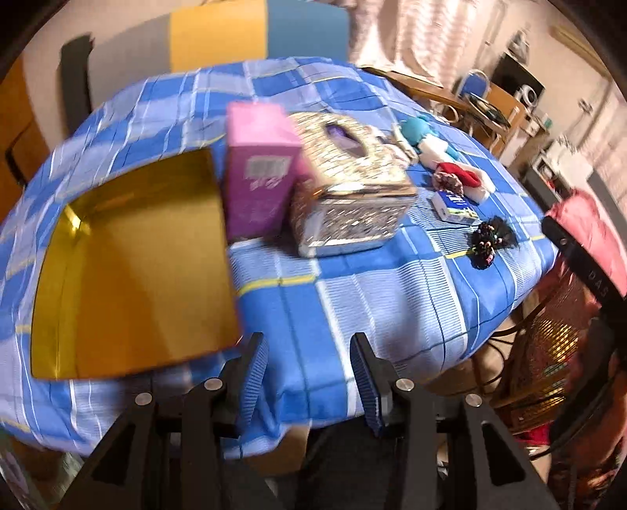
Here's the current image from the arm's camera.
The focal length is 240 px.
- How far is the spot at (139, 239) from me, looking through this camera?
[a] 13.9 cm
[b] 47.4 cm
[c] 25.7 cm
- c
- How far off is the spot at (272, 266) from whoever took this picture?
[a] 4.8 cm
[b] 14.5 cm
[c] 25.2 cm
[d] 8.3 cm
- c
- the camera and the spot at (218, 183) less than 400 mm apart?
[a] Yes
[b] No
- a
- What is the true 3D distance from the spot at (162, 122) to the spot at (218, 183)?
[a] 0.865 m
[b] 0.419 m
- b
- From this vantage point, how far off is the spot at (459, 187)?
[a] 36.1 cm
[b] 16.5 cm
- a
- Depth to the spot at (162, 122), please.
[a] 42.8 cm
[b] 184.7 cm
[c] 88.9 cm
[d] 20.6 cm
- a
